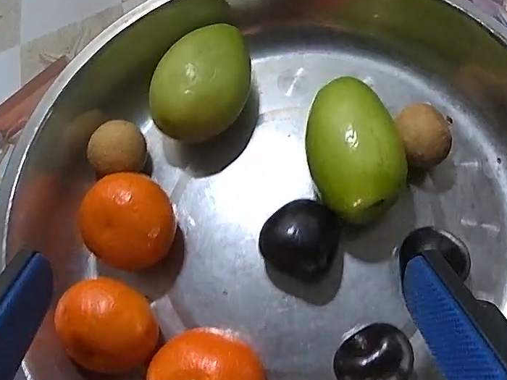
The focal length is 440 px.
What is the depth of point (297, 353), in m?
0.146
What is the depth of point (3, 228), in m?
0.151
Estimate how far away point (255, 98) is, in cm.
19.4
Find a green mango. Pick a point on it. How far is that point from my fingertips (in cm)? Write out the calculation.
Where the fingertips would meet: at (228, 252), depth ≈ 12.9 cm
Green mango: at (358, 163), depth ≈ 14.1 cm
Forward = object depth − fingertip depth = 14.1 − 12.9 = 1.2 cm
Right of the fingertips ≈ 4.3 cm
Down from the fingertips ≈ -2.6 cm
Total distance = √(forward² + right² + down²) = √(1.2² + 4.3² + (-2.6)²) = 5.2 cm
